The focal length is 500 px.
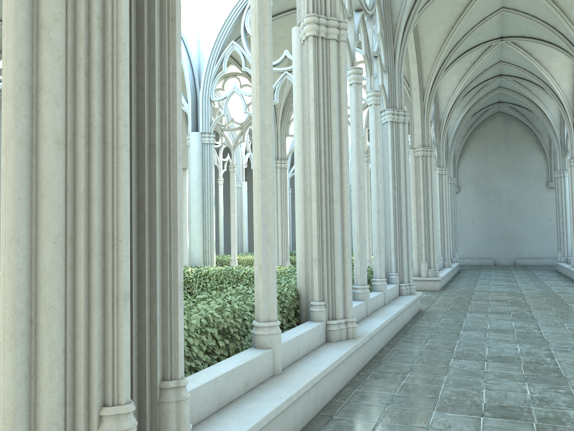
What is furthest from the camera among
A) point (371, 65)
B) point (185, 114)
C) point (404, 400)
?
point (185, 114)

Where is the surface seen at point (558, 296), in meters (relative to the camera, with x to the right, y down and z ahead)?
(6.56, 1.96, 12.03)

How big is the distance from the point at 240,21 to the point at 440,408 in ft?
34.1

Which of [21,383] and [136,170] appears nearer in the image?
[21,383]

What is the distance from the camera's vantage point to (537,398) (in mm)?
4580

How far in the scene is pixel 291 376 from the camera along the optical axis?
13.7 feet

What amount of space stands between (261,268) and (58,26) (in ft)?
8.45

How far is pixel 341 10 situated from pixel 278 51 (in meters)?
8.20

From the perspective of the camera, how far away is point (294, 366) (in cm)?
448

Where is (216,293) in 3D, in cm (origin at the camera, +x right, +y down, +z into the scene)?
(-82, 91, 578)

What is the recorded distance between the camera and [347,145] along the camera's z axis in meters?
5.80

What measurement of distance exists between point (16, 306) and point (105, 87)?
1002 mm

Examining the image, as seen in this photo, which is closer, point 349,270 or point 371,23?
point 349,270

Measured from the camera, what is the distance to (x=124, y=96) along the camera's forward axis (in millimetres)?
2229

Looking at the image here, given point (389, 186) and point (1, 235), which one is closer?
point (1, 235)

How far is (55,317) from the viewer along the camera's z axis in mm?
2082

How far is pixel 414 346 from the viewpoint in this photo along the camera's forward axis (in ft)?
22.4

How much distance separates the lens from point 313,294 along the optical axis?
5.60 m

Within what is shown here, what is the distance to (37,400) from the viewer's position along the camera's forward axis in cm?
206

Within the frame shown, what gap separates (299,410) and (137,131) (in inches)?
100

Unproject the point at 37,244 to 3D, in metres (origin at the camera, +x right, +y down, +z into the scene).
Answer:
(-1.05, 0.12, 2.09)

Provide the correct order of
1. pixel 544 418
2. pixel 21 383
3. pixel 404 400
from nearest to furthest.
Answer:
pixel 21 383 → pixel 544 418 → pixel 404 400

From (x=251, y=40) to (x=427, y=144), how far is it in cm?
1090
